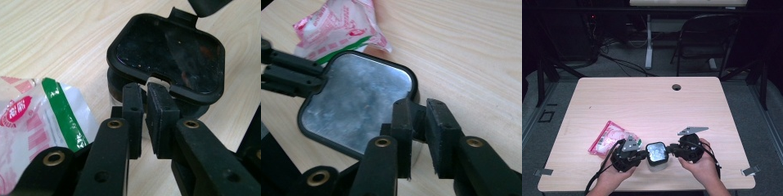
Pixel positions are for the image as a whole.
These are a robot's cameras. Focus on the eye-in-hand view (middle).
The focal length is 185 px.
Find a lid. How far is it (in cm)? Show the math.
Location: (358, 102)
Opposite edges: (329, 147), (383, 60)
Span in the image = √((383 - 329)² + (147 - 60)²) = 102 px
Real span ≈ 7.8 cm
Depth = focal length · real span / span in the image = 185 · 7.8 / 102 = 14.1 cm
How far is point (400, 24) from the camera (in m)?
0.286
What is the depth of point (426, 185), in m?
0.183
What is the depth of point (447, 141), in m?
0.075
